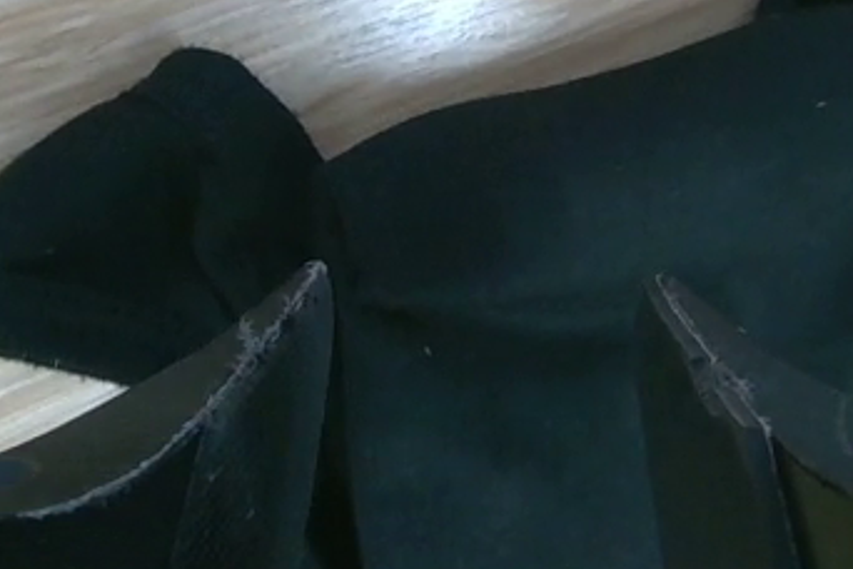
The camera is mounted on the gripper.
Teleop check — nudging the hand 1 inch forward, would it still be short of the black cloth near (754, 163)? yes
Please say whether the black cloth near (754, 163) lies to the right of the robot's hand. yes
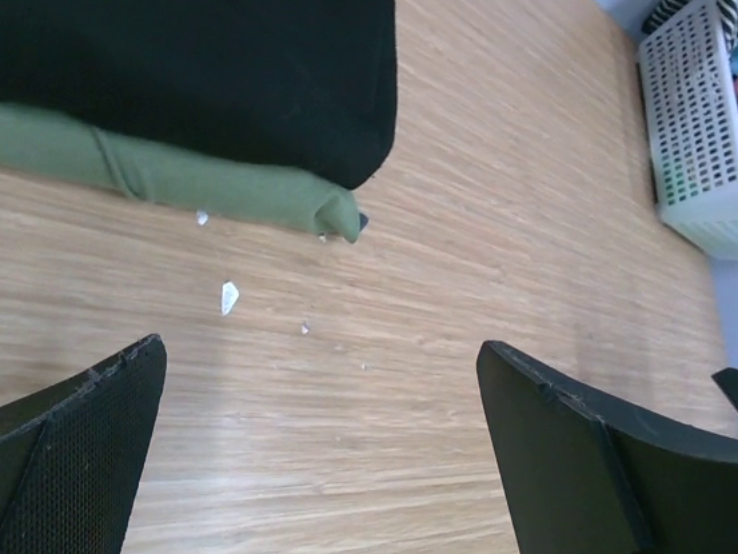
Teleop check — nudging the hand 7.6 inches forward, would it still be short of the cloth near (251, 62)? no
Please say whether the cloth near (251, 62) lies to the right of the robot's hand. no
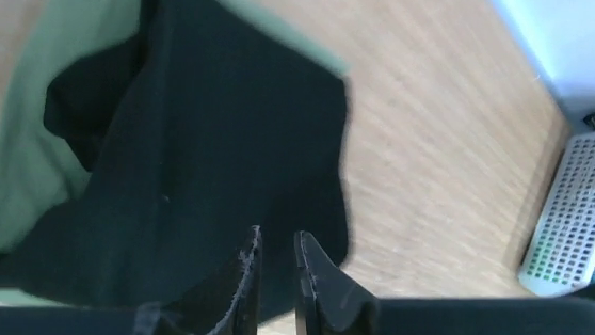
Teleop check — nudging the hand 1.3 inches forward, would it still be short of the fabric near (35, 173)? yes
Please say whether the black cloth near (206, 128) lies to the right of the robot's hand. no
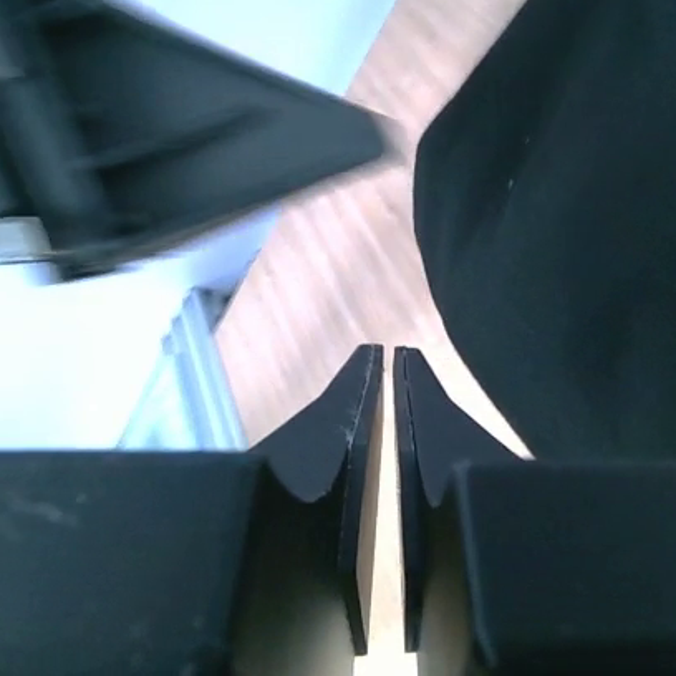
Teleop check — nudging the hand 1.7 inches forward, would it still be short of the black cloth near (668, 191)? yes
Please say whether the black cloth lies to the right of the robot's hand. yes
